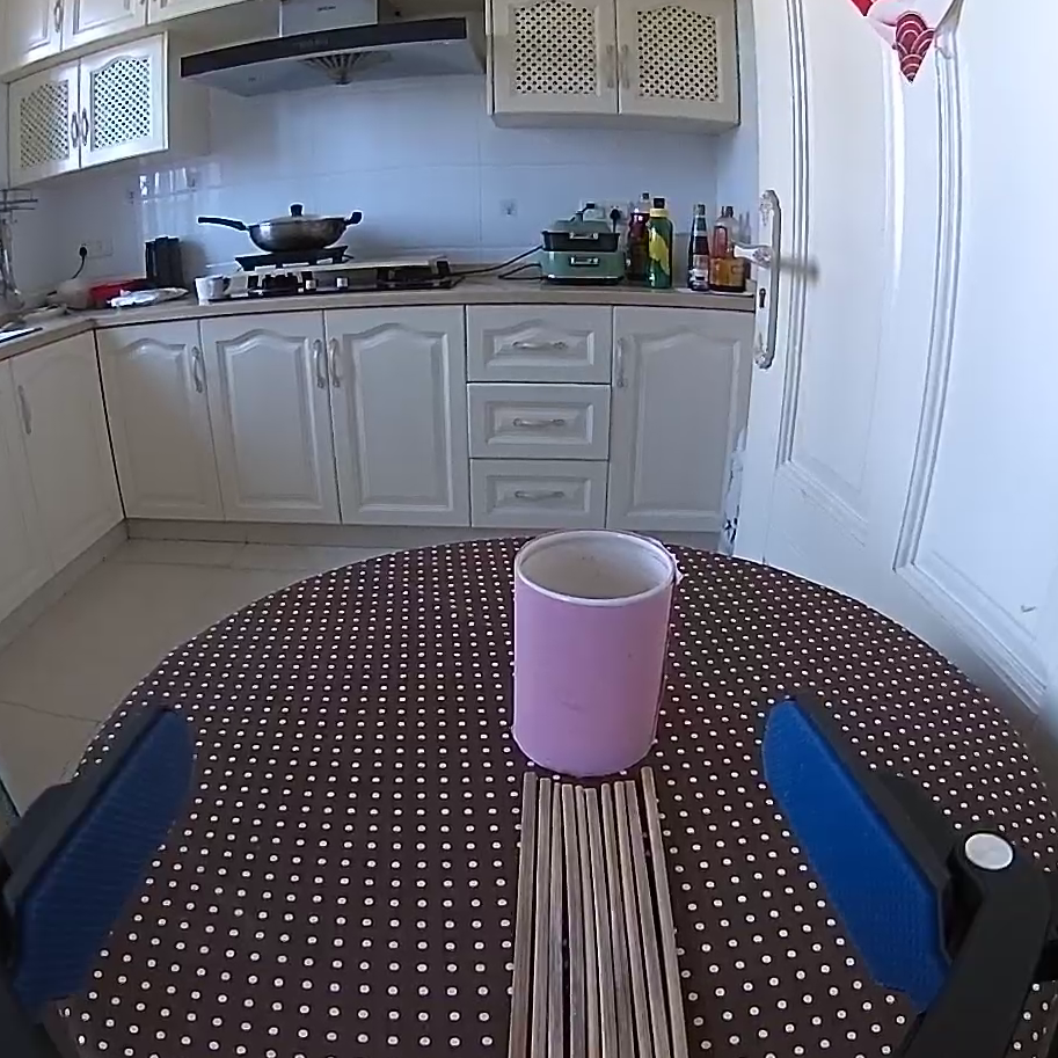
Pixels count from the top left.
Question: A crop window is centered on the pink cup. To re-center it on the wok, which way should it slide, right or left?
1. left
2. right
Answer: 1.

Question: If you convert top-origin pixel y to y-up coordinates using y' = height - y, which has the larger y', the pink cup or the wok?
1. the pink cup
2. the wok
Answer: 2.

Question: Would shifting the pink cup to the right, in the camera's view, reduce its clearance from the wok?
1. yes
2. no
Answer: 2.

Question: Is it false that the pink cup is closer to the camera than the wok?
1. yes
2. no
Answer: 2.

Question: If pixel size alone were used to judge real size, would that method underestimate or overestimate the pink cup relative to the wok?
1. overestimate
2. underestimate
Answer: 1.

